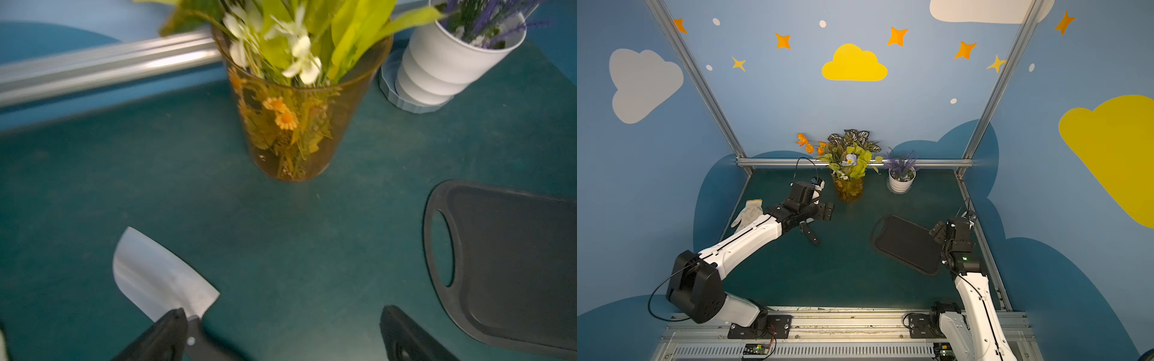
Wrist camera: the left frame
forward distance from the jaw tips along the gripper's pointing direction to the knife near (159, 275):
11.9 cm.
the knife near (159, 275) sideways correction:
Left by 15.6 cm.
